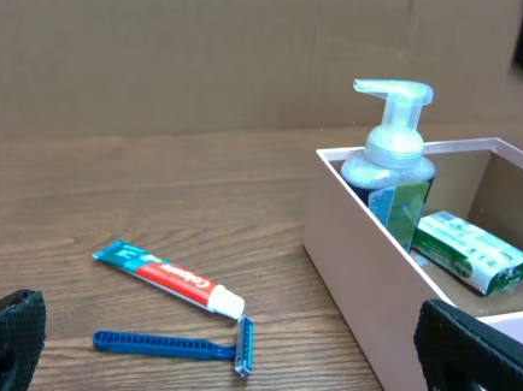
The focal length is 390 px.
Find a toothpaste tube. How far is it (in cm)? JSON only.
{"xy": [124, 256], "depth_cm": 34.7}
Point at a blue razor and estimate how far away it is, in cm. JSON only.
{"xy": [111, 342], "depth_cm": 27.3}
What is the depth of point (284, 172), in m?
0.515
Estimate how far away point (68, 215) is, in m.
0.419
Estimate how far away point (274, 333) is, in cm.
29.5
